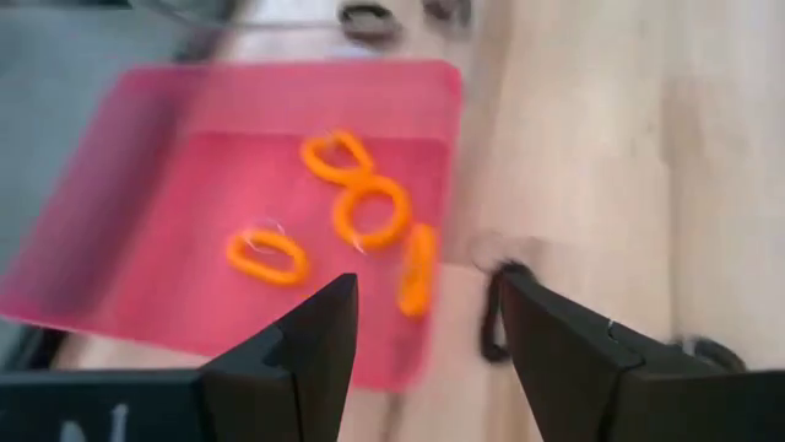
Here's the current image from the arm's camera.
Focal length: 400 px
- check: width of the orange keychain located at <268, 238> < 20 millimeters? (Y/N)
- N
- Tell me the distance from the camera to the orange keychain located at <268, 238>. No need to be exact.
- 271 millimeters
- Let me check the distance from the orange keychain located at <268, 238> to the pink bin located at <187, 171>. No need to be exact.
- 110 millimeters
